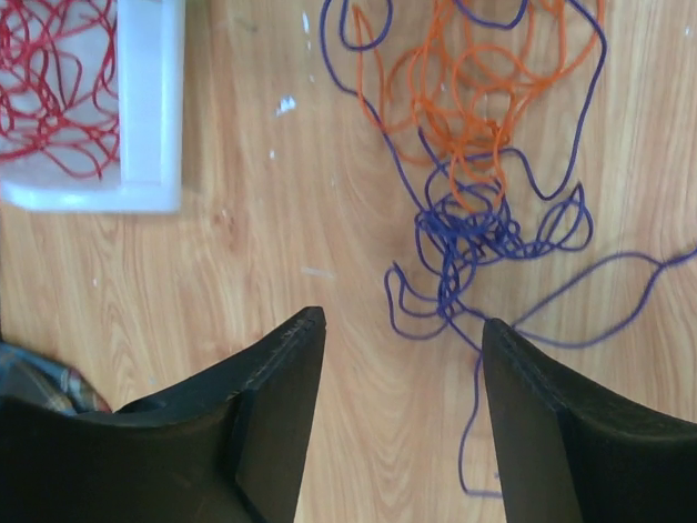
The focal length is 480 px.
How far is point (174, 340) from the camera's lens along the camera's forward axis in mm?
349

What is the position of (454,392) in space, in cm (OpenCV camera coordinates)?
(6.0, 7.4, 26.5)

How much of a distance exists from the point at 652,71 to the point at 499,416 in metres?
0.164

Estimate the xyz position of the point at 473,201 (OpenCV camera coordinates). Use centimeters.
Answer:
(6.2, -3.0, 23.2)

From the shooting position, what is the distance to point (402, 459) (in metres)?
0.293

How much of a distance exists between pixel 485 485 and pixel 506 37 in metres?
0.242

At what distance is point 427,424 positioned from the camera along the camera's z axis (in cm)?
27.9

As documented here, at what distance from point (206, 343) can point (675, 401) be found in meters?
0.282

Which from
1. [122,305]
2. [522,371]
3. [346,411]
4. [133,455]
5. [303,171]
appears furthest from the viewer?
[122,305]

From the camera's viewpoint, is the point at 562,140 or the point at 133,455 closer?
the point at 133,455

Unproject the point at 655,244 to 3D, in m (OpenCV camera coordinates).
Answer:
(0.138, -0.008, 0.201)

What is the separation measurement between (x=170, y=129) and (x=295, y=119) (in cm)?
6.5

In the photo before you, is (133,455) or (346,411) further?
(346,411)

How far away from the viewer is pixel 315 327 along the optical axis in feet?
0.444

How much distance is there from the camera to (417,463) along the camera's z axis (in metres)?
0.289

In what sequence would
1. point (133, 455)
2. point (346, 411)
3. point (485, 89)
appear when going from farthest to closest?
point (346, 411) > point (485, 89) > point (133, 455)

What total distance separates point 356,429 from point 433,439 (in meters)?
0.050

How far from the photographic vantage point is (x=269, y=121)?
270 millimetres

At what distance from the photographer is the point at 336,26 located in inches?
9.43

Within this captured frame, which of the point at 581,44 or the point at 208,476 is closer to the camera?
the point at 208,476

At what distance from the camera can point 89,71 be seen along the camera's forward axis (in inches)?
12.12

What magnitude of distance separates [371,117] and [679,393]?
0.669 feet

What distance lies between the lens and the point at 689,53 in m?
0.178
